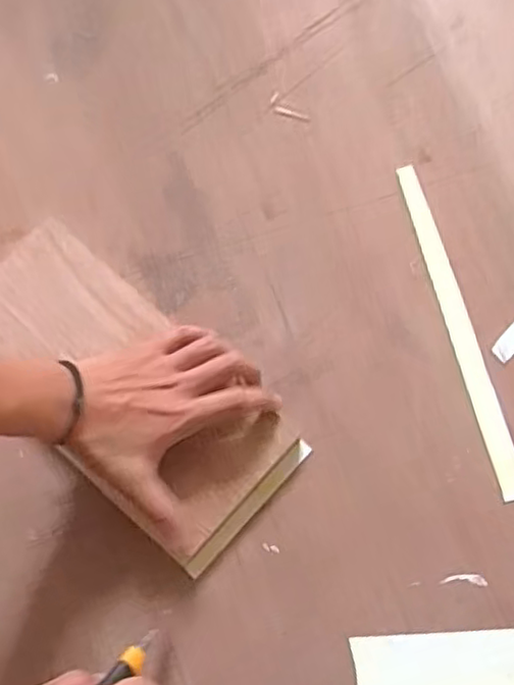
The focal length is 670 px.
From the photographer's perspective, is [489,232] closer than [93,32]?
Yes

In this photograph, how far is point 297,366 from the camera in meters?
0.519

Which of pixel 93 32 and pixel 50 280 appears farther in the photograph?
pixel 93 32

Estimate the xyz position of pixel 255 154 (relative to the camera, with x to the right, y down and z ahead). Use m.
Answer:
(-0.001, -0.152, 0.574)

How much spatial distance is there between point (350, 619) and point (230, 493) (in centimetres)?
12.3

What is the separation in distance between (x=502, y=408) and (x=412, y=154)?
0.719ft

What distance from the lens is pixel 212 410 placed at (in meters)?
0.456

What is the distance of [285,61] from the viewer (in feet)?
1.952

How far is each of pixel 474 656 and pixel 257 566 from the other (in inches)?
6.43

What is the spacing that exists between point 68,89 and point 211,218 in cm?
17.6

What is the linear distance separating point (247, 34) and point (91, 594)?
46.9 cm

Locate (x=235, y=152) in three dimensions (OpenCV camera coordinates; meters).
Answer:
(-0.018, -0.153, 0.574)

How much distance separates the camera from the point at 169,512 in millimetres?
444

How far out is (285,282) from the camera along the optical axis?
542 mm

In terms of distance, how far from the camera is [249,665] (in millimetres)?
455

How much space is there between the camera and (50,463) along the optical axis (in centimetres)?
50.2

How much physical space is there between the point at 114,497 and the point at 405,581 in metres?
0.220

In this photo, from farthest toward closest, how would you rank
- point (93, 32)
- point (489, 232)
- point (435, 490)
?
point (93, 32), point (489, 232), point (435, 490)

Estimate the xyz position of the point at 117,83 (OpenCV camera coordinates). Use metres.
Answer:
(-0.117, -0.216, 0.601)

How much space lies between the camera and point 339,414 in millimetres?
507

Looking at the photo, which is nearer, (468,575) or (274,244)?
(468,575)

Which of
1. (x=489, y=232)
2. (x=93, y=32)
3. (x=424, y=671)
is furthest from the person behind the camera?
(x=93, y=32)

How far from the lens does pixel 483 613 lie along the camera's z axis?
45.3 cm
